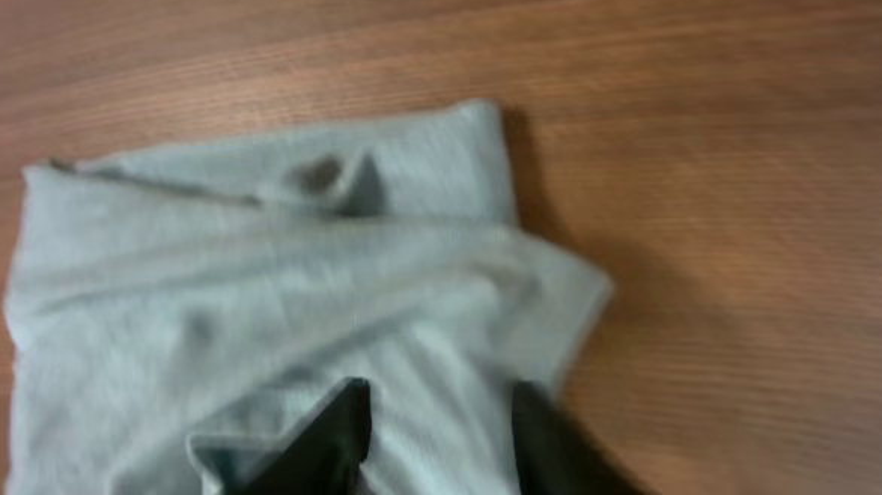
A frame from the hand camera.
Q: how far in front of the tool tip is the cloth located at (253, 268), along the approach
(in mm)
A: ~93 millimetres.
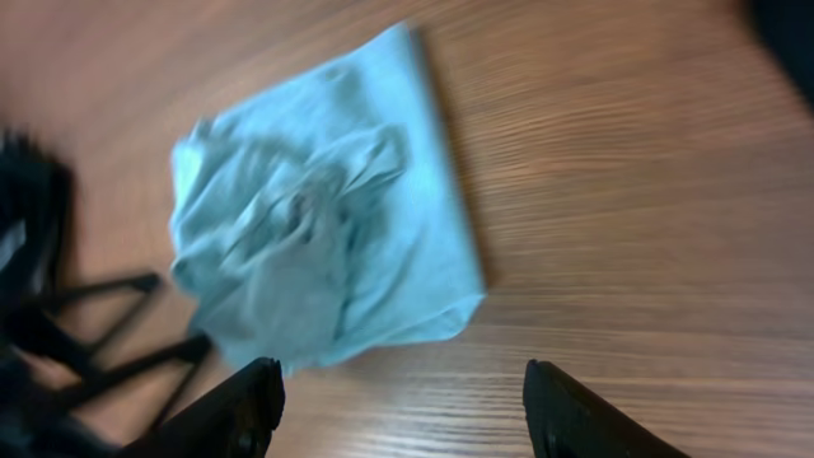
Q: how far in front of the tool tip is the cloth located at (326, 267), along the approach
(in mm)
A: ~176 millimetres.
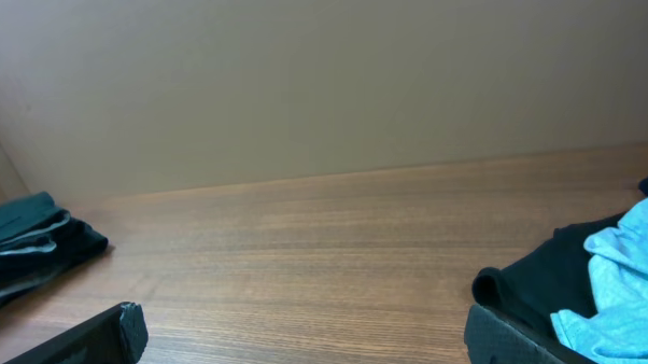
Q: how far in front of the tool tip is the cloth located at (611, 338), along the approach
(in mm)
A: ~109 millimetres.
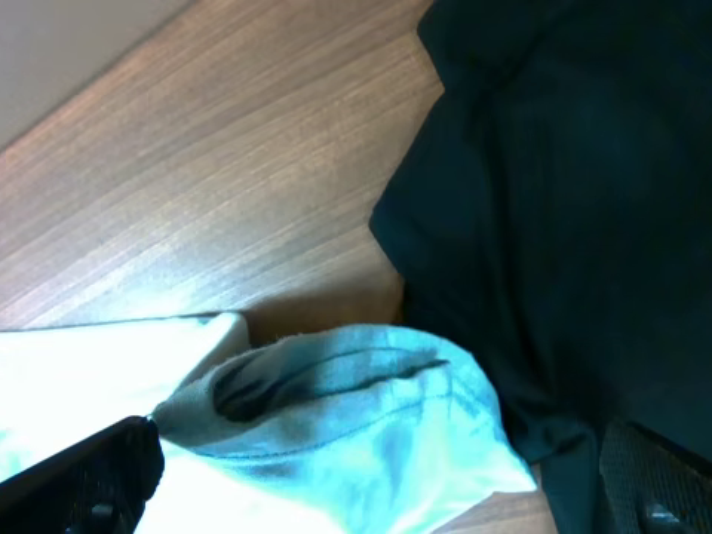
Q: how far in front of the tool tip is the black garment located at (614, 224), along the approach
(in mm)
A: ~237 millimetres.
